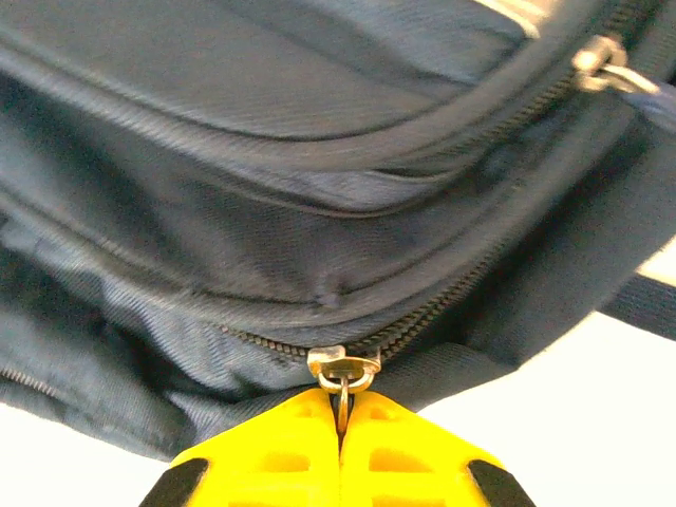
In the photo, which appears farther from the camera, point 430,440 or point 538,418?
point 538,418

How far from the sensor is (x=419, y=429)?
0.073m

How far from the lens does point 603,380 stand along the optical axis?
0.584 feet

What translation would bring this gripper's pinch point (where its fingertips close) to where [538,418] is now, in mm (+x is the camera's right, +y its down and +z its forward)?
(87, 35, 87)

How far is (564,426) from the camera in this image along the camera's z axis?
17.8 cm

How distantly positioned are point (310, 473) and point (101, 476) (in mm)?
201

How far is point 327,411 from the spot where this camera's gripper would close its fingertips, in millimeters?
14

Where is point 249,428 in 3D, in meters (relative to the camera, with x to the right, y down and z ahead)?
(-0.016, 0.031, 0.074)

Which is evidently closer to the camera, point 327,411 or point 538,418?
point 327,411

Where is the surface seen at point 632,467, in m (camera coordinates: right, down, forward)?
(0.123, 0.088, 0.172)

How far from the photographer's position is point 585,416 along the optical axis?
0.583 ft

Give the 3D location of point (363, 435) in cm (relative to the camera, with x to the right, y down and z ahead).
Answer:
(0.4, 3.1, 7.1)

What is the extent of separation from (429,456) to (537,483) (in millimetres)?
145

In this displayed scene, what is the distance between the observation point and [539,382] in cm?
18.2

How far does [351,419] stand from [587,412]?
150mm

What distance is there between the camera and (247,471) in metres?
0.063

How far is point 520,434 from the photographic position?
0.180m

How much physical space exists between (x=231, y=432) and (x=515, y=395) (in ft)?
0.492

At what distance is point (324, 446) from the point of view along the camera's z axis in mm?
68

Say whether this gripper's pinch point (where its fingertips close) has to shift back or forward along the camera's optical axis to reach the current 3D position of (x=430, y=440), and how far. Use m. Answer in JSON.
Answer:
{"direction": "back", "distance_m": 0.023}

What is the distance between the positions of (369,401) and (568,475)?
0.473 feet

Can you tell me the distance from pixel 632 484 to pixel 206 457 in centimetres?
18.9

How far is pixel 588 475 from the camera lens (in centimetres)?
17.4
